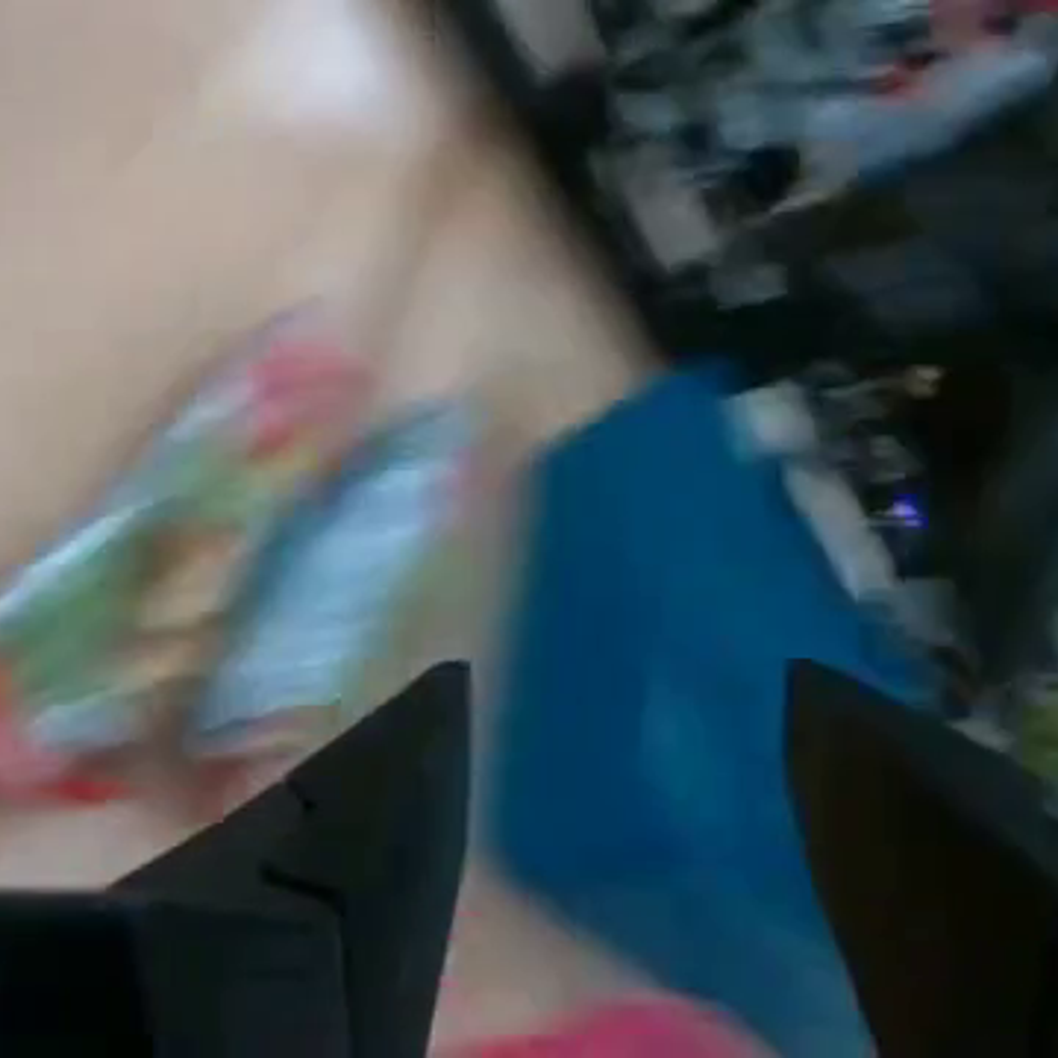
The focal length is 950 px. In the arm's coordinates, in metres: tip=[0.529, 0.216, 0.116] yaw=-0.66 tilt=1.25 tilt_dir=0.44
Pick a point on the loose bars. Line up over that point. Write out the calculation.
Loose bars: at (177, 589)
Going straight down, the gripper lands at: (84, 867)
Error right in the picture ≈ -0.007 m, ignoring height (the point only appears right of the landing spot because of the viewpoint)
Error up in the picture ≈ 0.046 m
Picture right, in the arm's axes = (cos(yaw), sin(yaw)) = (cos(-0.66), sin(-0.66)) = (0.790, -0.613)
Picture up, in the arm's axes = (-sin(yaw), cos(yaw)) = (0.613, 0.790)
Move = error right · picture right + error up · picture up = -0.007 · (0.790, -0.613) + 0.046 · (0.613, 0.790) = (0.023, 0.041) m
Target = tip + move = (0.529, 0.216) + (0.023, 0.041) = (0.552, 0.257) m
Distance to move = √(0.023² + 0.041²) = 0.047 m
Already lined up (within 0.02 m)? 0.047 ≥ 0.02, so no
